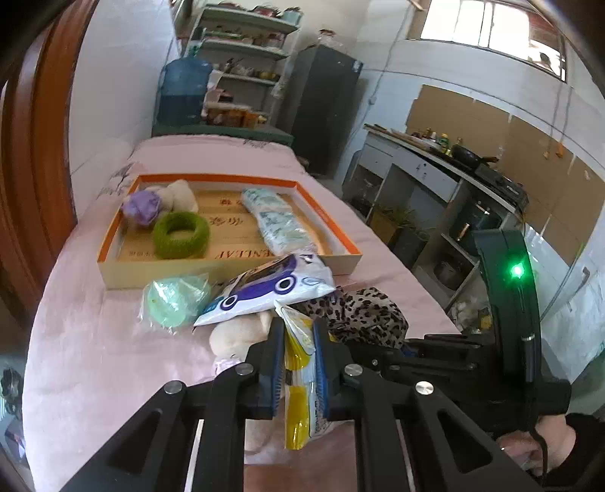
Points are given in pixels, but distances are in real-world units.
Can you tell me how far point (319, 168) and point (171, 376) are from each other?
2619 millimetres

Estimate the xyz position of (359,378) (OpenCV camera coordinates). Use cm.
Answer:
(2.1, 3.9, 7.1)

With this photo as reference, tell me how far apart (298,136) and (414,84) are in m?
1.313

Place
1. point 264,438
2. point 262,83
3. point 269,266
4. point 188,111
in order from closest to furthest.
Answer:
point 264,438 → point 269,266 → point 188,111 → point 262,83

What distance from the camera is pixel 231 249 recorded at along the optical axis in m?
0.268

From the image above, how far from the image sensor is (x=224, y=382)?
6.8 centimetres

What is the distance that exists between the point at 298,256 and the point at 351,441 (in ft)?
0.498

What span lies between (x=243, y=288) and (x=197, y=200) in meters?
0.240

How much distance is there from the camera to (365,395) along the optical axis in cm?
6.2

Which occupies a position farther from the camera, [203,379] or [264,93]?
[264,93]

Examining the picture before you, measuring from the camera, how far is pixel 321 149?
231.1 centimetres

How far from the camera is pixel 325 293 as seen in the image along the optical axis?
5.58 inches

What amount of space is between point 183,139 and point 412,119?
191.0 cm

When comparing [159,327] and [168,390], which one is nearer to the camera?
[168,390]

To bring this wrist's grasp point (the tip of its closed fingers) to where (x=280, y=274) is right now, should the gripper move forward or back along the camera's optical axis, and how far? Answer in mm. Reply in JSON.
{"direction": "forward", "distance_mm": 29}

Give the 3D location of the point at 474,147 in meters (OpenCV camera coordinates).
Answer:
(1.275, -0.856, 1.170)

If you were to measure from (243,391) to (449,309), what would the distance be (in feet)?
4.349

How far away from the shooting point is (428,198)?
138.3 centimetres

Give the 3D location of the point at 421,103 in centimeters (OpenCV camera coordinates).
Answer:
(106.8, -141.1, 146.2)

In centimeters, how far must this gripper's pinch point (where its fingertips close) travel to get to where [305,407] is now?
4.9

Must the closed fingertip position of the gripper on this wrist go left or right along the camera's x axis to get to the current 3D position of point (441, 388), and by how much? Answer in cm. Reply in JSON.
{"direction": "right", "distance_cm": 7.2}

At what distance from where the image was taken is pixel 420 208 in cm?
145.3

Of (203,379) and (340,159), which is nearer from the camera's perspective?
(203,379)

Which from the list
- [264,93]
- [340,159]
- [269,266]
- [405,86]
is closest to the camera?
[269,266]

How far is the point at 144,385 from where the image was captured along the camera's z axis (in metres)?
0.123

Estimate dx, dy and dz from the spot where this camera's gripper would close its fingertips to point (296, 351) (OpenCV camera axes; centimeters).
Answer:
(-0.1, 0.8, -2.1)

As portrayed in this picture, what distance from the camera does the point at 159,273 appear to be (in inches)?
7.31
